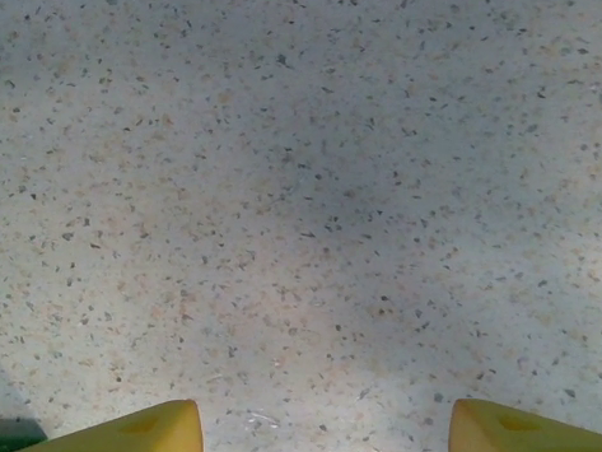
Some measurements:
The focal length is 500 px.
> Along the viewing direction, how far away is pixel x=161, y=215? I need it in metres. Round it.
0.20 m
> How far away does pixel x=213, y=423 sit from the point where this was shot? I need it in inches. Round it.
8 in
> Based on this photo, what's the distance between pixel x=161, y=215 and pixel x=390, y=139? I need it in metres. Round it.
0.09 m
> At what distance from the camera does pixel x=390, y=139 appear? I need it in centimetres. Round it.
19 cm
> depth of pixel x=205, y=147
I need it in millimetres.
197 mm
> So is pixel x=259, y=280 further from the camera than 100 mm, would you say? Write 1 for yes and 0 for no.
1
